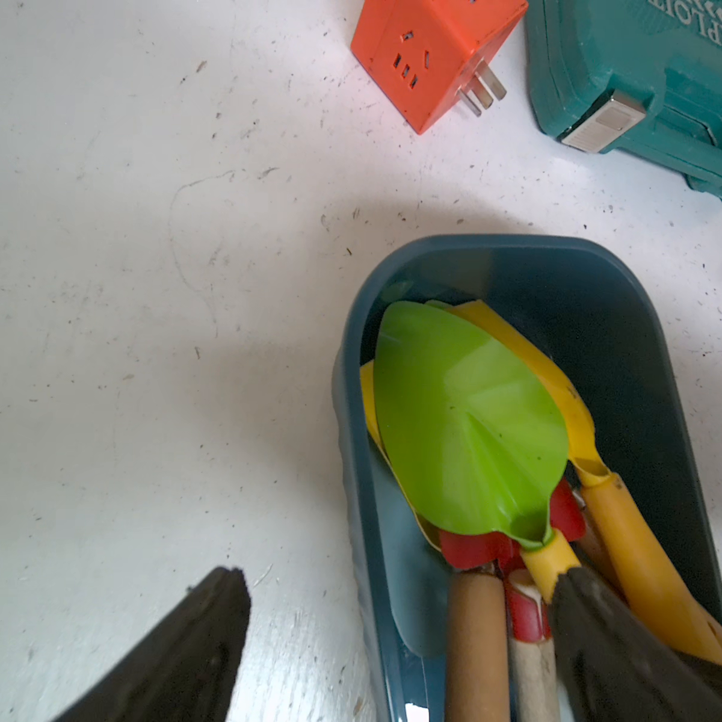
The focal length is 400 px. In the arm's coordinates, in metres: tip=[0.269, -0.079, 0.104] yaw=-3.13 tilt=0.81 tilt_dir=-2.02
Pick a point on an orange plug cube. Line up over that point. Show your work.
Orange plug cube: at (424, 46)
Spot straight below the gripper: (310, 529)
Error right in the picture ≈ 0.033 m
Error up in the picture ≈ 0.215 m
Picture right, in the arm's axes = (cos(yaw), sin(yaw)) = (cos(-3.13), sin(-3.13)) = (-1.000, -0.012)
Picture up, in the arm's axes = (-sin(yaw), cos(yaw)) = (0.012, -1.000)
Move = error right × picture right + error up × picture up = 0.033 × (-1.000, -0.012) + 0.215 × (0.012, -1.000) = (-0.030, -0.215) m
New position = tip + move = (0.269, -0.079) + (-0.030, -0.215) = (0.239, -0.294) m
Distance to move = √((-0.030)² + (-0.215)²) = 0.217 m
Lined up already (within 0.02 m)? 0.217 ≥ 0.02, so no
